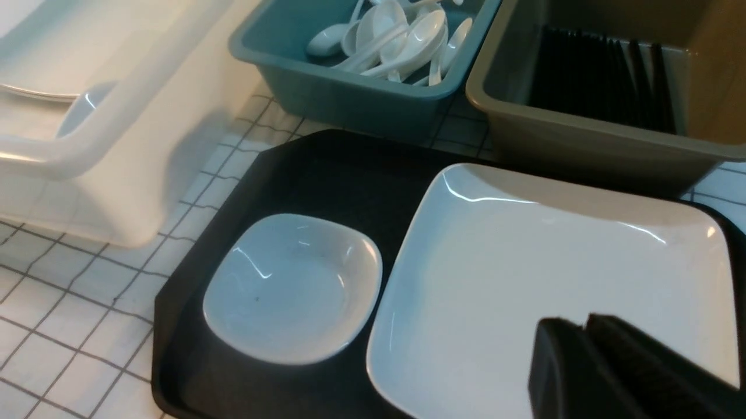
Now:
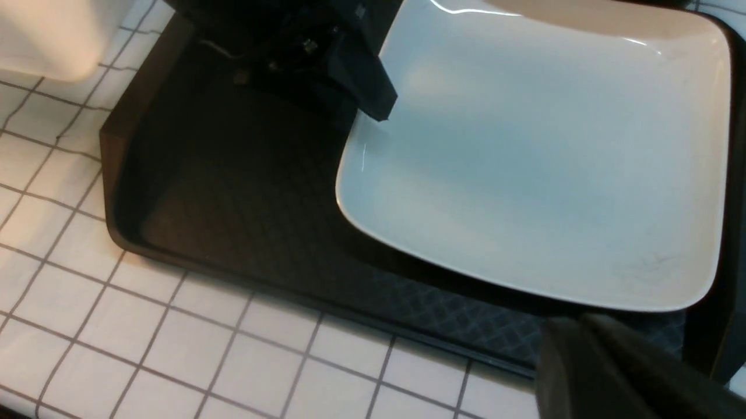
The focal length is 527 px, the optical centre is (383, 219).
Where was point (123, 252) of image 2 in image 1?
[163, 414]
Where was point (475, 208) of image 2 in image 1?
[498, 381]
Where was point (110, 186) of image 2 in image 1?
[160, 347]
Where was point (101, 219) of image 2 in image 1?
[147, 380]
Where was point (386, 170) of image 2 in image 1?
[413, 341]
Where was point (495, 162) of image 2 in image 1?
[516, 336]
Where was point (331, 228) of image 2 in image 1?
[361, 397]
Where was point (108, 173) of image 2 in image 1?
[159, 335]
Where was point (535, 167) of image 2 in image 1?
hidden
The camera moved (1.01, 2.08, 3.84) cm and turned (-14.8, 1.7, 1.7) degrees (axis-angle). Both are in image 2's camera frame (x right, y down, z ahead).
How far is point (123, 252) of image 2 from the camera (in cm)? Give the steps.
Match in image 1: (163, 414)
Lens distortion: small
Corrected for the turn = (163, 414) rotated by (14.8, -1.7, -1.7) degrees = (162, 277)
Disparity in x = 162 - 123 = 39 px
Pixels from centre = 162 - 383 = -221 px
Depth = (focal length * move right - pixels from centre * move ahead) / disparity = (527 * 1.01 - (-221) * 3.84) / 39 = (532.27 - (-848.64)) / 39 = 1380.91 / 39 = 35.4 cm
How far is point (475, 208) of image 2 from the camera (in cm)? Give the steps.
Match in image 1: (498, 381)
Lens distortion: small
Corrected for the turn = (498, 381) rotated by (14.8, -1.7, -1.7) degrees = (480, 237)
Disparity in y = 237 - 208 = 29 px
Pixels from centre = 237 - 219 = 18 px
Depth = (focal length * move down - pixels from centre * move ahead) / disparity = (527 * 2.08 - 18 * 3.84) / 29 = (1096.16 - 69.12) / 29 = 1027.04 / 29 = 35.4 cm
